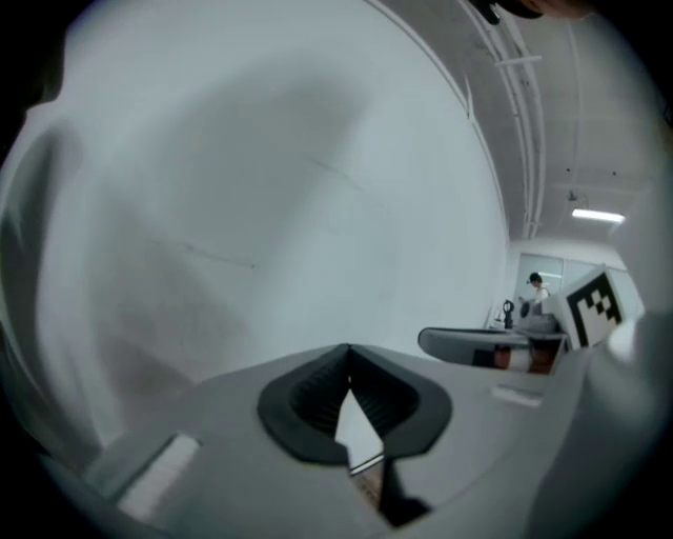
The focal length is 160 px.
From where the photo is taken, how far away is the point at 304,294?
0.792ft

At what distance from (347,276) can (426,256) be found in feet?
0.893

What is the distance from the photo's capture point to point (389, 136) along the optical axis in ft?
0.980

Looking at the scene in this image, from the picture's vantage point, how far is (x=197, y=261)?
15.5 centimetres

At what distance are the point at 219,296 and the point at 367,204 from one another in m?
0.283

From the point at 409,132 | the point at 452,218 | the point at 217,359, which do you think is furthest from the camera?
the point at 452,218

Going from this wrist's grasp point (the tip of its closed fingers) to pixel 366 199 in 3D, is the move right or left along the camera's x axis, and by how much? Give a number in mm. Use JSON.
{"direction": "right", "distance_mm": 43}

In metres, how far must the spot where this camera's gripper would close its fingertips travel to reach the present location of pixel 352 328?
0.206

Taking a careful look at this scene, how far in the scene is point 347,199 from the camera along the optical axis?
261 mm

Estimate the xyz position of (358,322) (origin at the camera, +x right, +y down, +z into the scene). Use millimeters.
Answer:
(38, 111, 308)

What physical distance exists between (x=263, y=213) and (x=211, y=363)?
23.0 cm

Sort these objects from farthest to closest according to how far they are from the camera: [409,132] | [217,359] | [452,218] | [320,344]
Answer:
[452,218] → [409,132] → [320,344] → [217,359]

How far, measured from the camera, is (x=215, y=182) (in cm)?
15.3

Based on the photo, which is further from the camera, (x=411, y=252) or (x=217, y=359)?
(x=411, y=252)

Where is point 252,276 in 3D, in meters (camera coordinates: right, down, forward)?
(-0.115, 0.012, 0.197)

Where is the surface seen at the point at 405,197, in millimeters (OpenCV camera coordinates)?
(157, -167, 345)

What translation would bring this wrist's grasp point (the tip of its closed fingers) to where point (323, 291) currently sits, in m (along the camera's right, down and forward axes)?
(-0.034, -0.014, 0.149)

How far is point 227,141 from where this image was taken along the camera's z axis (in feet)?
0.487

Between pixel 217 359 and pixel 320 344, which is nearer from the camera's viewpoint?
pixel 217 359

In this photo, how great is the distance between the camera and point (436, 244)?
44.7 centimetres

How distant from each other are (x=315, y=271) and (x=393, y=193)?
24.4 centimetres

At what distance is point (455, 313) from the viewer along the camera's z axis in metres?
0.627

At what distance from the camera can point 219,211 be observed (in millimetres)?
162

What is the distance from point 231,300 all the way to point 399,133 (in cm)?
49.6

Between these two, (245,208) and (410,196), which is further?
(410,196)

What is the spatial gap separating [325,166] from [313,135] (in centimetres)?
5.7

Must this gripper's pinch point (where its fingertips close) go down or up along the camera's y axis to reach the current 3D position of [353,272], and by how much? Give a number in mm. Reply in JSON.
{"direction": "up", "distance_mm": 45}
